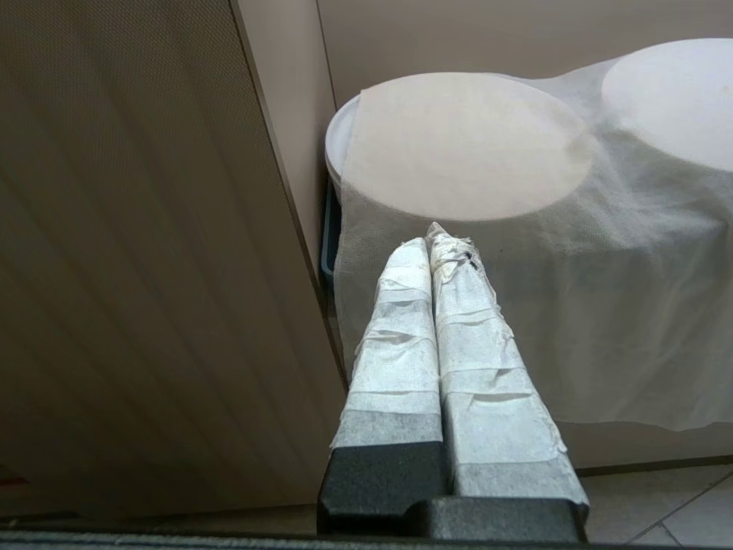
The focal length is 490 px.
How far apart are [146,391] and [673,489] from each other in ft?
2.170

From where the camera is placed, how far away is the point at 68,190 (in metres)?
0.362

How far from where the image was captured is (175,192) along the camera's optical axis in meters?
0.355

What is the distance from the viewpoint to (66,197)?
36.6 centimetres

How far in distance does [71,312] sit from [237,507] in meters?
0.491

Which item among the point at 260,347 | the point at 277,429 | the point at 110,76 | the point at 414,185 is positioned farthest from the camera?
the point at 277,429

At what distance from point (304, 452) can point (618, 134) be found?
1.729 feet

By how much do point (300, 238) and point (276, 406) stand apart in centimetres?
26.2

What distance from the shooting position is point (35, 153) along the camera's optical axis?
1.113 feet

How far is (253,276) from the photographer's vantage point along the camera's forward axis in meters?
0.412

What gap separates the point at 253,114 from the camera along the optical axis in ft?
1.020

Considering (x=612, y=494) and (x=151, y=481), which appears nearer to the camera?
(x=612, y=494)

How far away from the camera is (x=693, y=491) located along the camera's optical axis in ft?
1.960

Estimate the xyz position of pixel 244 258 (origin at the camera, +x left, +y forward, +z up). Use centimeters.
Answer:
(9.7, 39.8, 1.3)

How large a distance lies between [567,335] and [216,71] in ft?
1.090

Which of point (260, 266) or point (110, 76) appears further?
point (260, 266)

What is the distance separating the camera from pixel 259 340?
0.476 m

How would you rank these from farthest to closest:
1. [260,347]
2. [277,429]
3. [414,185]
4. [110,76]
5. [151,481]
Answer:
1. [151,481]
2. [277,429]
3. [260,347]
4. [414,185]
5. [110,76]

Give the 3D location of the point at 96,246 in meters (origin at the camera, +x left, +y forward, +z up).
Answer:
(0.216, 0.399, 0.023)

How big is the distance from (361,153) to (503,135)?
126 millimetres

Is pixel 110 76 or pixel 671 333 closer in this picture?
pixel 110 76

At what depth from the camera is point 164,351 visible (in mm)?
492

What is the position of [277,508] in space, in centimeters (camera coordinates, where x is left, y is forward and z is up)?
(14.3, 78.9, -37.9)
